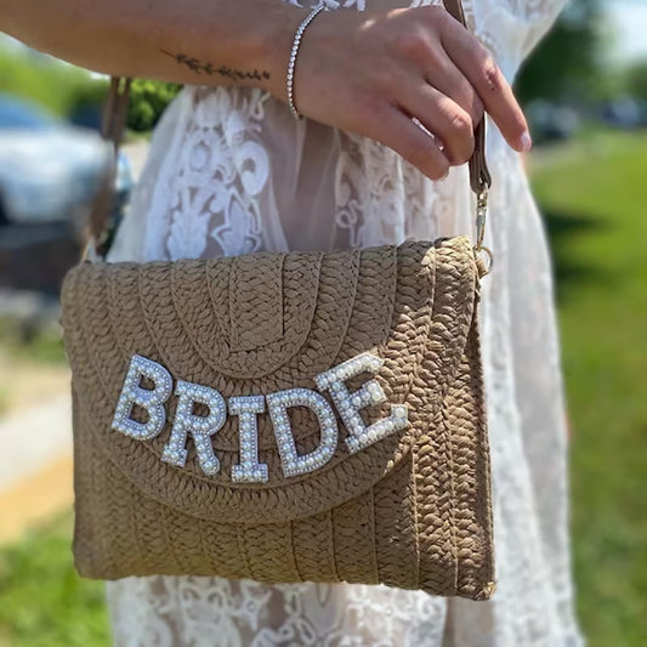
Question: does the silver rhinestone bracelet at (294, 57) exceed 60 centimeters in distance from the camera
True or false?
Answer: true

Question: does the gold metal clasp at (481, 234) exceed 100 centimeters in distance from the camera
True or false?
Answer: false

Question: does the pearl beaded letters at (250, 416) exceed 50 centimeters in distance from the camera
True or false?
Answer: true

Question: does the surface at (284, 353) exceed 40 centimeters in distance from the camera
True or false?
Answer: true

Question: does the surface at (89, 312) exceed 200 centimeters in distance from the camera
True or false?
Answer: false

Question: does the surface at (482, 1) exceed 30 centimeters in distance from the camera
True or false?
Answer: true

